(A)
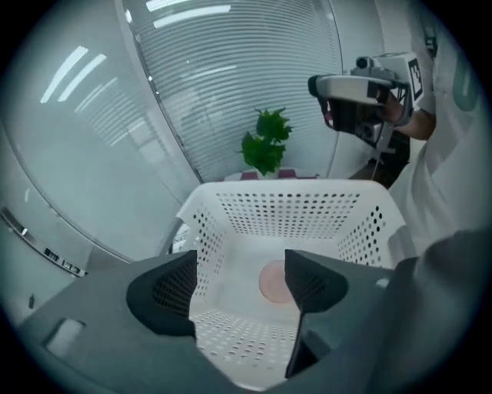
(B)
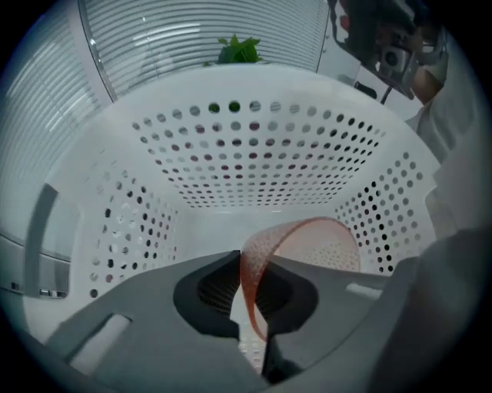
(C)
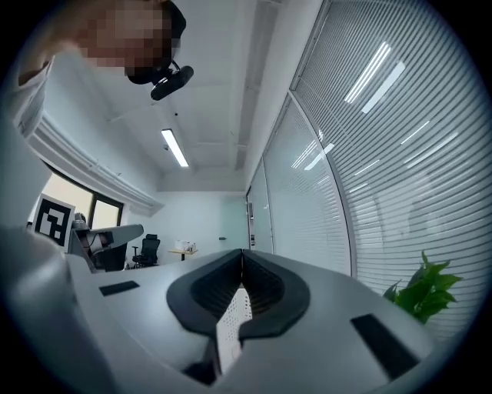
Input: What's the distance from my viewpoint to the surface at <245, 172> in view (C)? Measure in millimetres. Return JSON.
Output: {"result_mm": 3633}
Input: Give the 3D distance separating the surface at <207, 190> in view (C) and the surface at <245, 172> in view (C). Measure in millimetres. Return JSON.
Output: {"result_mm": 1380}
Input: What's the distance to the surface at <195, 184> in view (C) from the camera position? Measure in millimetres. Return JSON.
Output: {"result_mm": 3717}
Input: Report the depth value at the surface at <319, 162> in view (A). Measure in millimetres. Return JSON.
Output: {"result_mm": 753}
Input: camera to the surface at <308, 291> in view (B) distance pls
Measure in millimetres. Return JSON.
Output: {"result_mm": 49}
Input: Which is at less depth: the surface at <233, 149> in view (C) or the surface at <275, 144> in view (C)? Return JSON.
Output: {"result": "surface at <275, 144> in view (C)"}
